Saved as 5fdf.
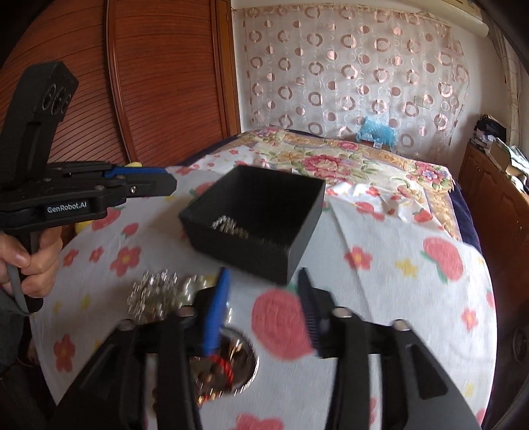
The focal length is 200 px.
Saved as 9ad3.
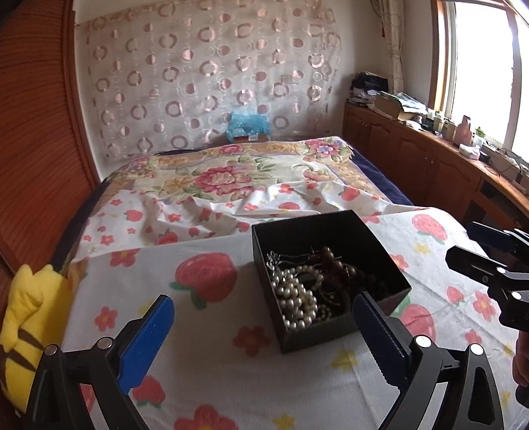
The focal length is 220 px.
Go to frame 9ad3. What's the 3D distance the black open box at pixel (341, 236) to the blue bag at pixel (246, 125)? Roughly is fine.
1.8 m

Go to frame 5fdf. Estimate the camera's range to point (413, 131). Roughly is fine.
1.4 m

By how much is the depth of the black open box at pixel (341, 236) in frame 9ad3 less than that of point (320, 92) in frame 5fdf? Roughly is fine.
1.3 m

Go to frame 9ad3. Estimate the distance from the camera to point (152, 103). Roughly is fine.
1.6 m

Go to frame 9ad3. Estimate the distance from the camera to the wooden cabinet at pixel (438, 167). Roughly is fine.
1.1 m

